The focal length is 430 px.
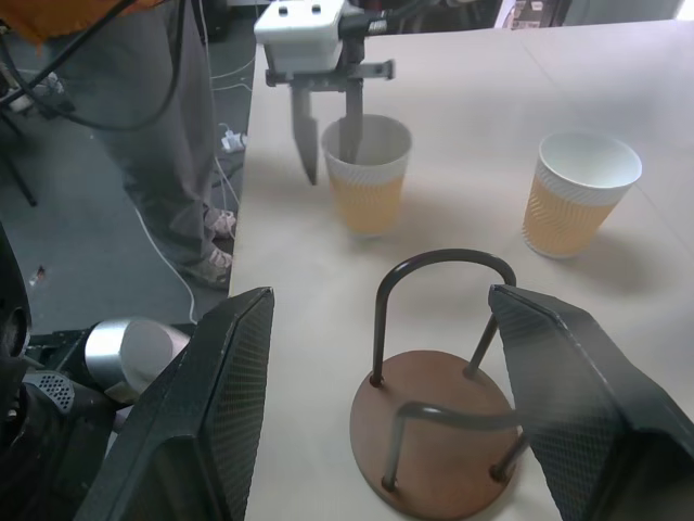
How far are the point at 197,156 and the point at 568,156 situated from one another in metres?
0.914

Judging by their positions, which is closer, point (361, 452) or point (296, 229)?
point (361, 452)

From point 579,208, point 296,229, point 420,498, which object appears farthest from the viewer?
point 296,229

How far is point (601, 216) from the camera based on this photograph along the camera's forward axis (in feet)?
1.059

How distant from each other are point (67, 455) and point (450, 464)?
0.903ft

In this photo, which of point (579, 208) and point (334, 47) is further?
point (579, 208)

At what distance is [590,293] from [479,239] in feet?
0.312

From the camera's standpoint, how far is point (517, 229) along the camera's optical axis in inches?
14.93

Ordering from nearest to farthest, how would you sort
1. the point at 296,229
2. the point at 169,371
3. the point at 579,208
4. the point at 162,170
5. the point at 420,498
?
the point at 169,371
the point at 420,498
the point at 579,208
the point at 296,229
the point at 162,170

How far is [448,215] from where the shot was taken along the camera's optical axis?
1.281ft

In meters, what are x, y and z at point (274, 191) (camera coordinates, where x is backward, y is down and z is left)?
(-0.418, -0.067, 0.065)

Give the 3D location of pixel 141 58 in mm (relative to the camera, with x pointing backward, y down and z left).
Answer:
(-721, -344, 341)

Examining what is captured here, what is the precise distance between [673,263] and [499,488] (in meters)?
0.249

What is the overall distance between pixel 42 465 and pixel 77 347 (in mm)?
123

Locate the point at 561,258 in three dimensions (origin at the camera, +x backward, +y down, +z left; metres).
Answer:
(-0.356, -0.001, -0.184)

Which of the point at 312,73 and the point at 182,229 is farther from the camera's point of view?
the point at 182,229

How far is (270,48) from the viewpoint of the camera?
0.252 meters

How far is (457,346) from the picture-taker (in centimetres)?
30.2

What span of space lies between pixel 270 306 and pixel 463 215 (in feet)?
1.055

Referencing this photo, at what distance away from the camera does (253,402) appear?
0.081m

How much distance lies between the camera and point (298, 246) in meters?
0.372

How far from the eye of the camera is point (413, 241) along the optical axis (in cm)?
37.1

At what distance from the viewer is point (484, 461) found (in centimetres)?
25.0
